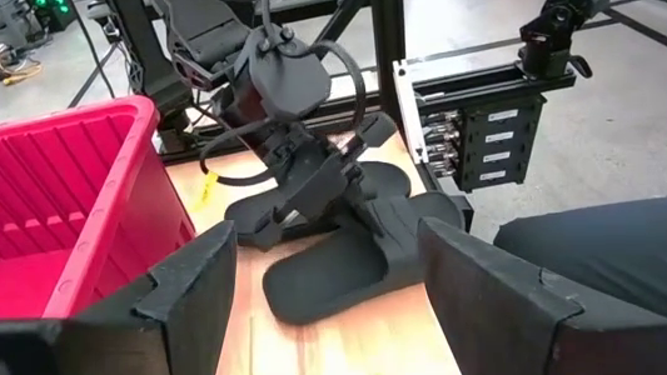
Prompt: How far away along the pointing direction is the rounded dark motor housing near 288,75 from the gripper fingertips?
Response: Roughly 23.0cm.

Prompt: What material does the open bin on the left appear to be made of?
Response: Pinkish-red plastic

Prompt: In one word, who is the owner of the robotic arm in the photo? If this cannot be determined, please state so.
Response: Unknown

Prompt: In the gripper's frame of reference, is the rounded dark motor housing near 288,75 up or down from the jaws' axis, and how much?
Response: 1.0cm up.

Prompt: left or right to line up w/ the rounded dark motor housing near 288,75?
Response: Left.

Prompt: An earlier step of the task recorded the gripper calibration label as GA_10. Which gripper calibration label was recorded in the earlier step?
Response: GA_10

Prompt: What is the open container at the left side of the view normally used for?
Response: Holding or storing items

